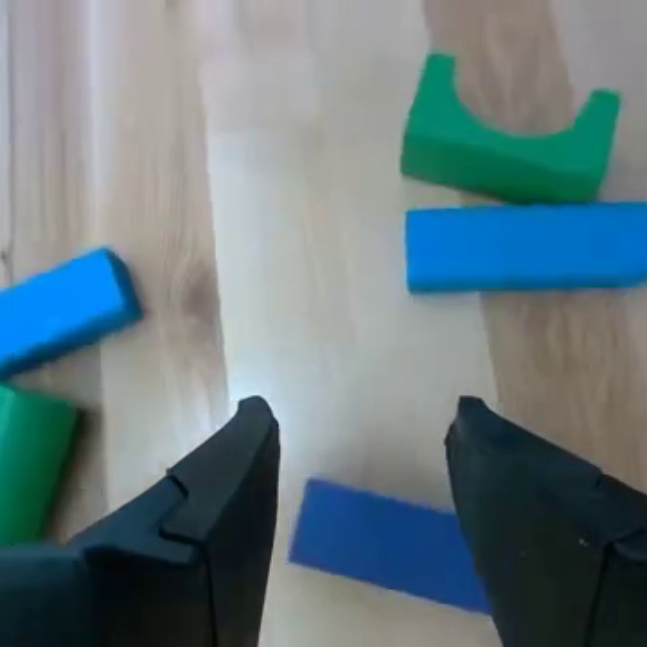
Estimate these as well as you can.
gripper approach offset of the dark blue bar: 1.6 inches
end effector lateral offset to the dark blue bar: 0.5 inches right
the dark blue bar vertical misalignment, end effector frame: 2.4 inches down
